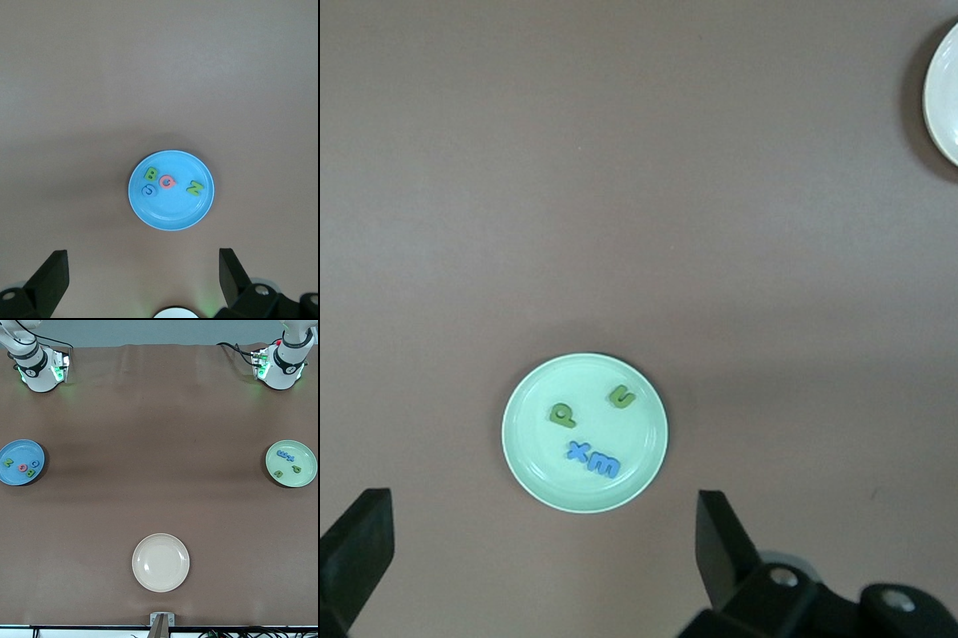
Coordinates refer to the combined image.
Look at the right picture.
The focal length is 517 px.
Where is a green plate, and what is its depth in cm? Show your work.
Position in the image: (541, 459)
Edge pixels: (501, 433), (668, 433)
Size in the image = 668 − 501 = 167 px
True size ≈ 20.2 cm
Depth = focal length × true size ÷ size in the image = 517 × 20.2 ÷ 167 = 62.5 cm
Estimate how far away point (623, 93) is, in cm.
60.0
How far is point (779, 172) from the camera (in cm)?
61.0
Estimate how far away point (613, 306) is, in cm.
62.9
